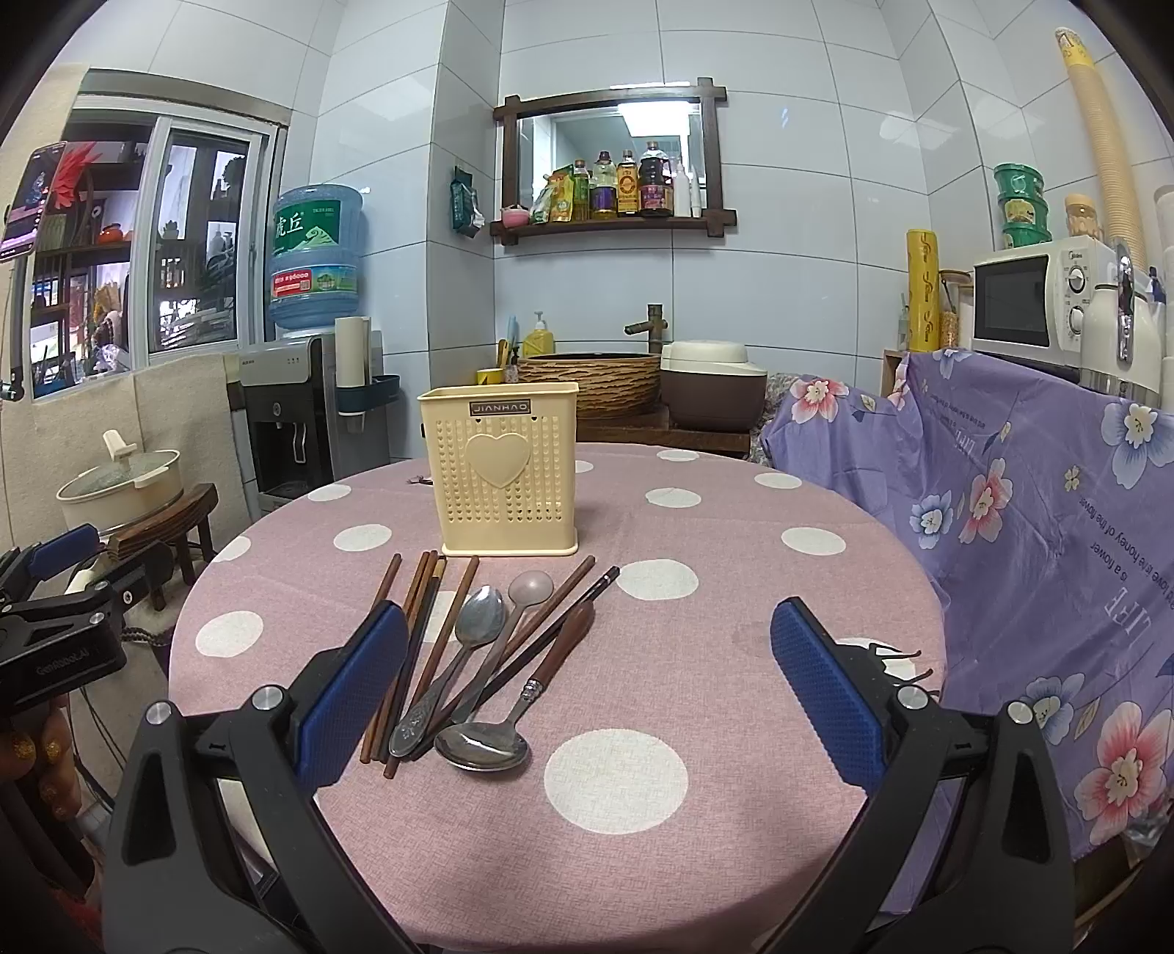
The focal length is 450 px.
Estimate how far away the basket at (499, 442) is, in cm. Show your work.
Actual size ≈ 13.1 cm
Edge pixels: (431, 470), (575, 469)
Size in pixels = sqrt((575 - 431)^2 + (470 - 469)^2) = 144 px
Distance = focal length * actual size / size in pixels = 450 * 13.1 / 144 = 40.9 cm
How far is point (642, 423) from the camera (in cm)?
101.5
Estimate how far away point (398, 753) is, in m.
0.189
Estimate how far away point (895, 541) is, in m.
0.409
